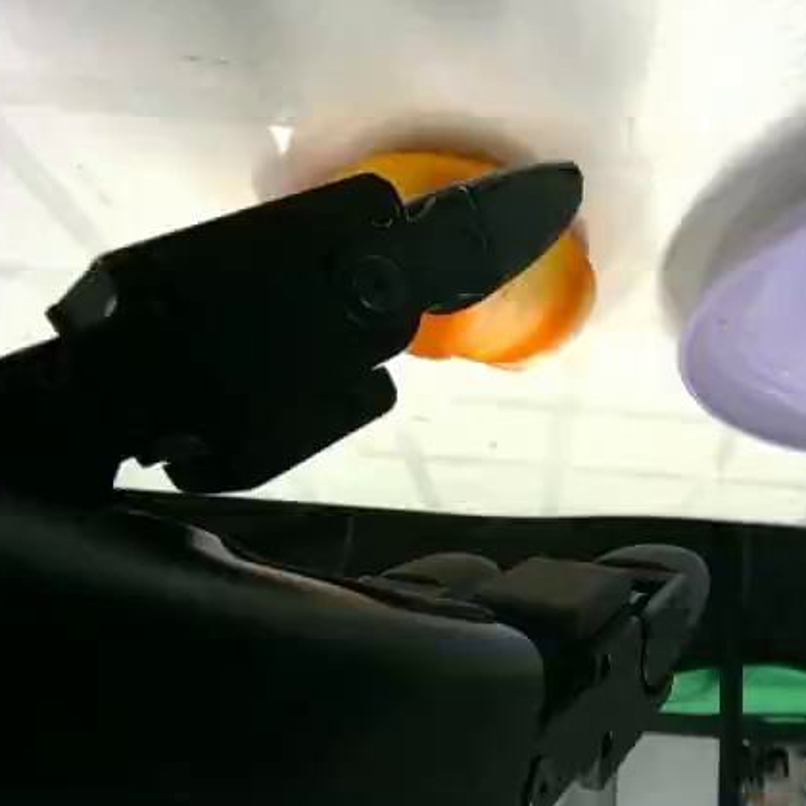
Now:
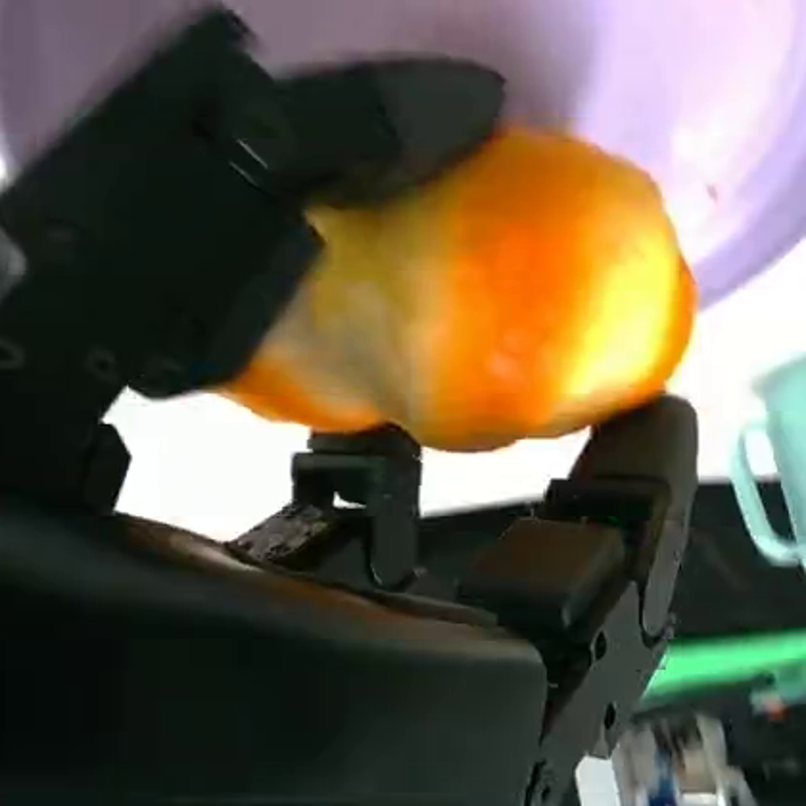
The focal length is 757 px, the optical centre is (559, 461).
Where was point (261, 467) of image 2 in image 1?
[617, 462]
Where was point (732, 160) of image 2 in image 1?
out of view
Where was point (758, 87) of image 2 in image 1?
out of view
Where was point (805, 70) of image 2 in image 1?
out of view
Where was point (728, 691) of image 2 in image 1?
out of view
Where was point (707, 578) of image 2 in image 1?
out of view
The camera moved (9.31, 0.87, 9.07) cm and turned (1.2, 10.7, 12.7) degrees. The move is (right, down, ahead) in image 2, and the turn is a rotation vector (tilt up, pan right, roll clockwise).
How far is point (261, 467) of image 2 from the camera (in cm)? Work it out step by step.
Match in image 1: (617, 462)
Lens distortion: small
Without the rotation = (617, 462) rotated by (-1.2, -10.7, -12.7) degrees = (477, 481)
Disparity in x = 477 - 261 = 216 px
Pixels from centre = 477 - 559 = -82 px
Depth = (focal length * move right - pixels from centre * move ahead) / disparity = (757 * 9.31 - (-82) * 9.07) / 216 = (7047.67 - (-743.74)) / 216 = 7791.41 / 216 = 36.1 cm
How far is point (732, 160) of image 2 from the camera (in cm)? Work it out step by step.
Match in image 1: out of view, so can't triangulate
Estimated depth: about 20.8 cm
